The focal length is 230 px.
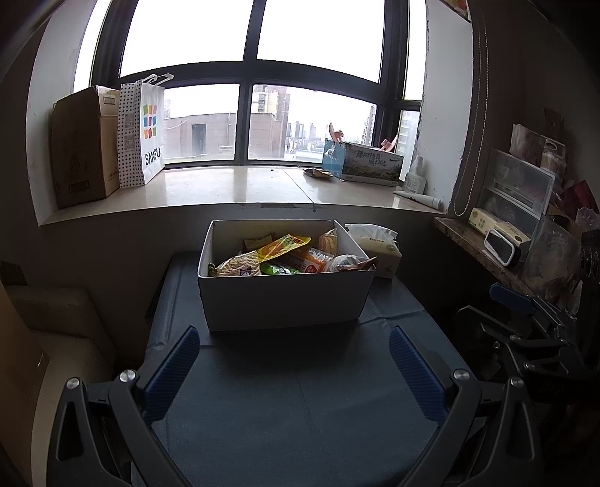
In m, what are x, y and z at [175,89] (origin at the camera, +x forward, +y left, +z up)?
(0.735, 0.552, 0.784)

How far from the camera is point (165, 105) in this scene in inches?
30.15

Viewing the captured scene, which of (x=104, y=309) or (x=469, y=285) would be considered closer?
(x=104, y=309)

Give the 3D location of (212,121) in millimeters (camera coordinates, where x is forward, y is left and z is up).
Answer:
(890, 390, 647)

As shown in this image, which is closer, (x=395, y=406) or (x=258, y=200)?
(x=395, y=406)

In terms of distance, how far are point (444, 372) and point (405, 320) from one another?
42.3 cm

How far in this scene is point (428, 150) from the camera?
0.779 m

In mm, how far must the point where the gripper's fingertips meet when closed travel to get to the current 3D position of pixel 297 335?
281

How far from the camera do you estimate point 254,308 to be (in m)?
0.364

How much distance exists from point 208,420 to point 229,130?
109.6 cm

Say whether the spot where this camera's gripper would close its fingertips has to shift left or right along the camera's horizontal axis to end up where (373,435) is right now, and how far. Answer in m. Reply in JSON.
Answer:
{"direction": "right", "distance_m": 0.110}

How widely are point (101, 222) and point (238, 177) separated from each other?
501 mm

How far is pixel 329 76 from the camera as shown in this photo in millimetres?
842

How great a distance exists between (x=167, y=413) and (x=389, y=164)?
3.636ft

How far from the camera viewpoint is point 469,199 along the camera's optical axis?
690 millimetres

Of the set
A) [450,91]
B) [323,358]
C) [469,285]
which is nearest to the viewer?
[323,358]

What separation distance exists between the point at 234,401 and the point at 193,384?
0.222ft

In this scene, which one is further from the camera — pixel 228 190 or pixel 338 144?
pixel 338 144

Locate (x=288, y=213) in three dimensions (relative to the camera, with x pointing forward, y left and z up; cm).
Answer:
(60.3, 1.9, 12.2)

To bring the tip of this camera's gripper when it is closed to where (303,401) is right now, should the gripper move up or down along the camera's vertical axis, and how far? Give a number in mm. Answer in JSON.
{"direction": "down", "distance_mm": 169}

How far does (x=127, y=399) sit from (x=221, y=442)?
25.3cm

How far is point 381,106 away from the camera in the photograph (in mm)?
967

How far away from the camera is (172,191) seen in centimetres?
61.8

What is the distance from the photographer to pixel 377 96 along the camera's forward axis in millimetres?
930

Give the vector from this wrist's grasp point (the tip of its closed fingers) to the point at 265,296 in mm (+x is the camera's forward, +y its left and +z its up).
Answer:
(223, 46, -22)

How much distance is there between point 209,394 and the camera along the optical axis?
275mm

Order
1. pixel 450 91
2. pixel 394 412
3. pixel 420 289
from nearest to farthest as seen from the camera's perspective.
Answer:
pixel 394 412 < pixel 450 91 < pixel 420 289
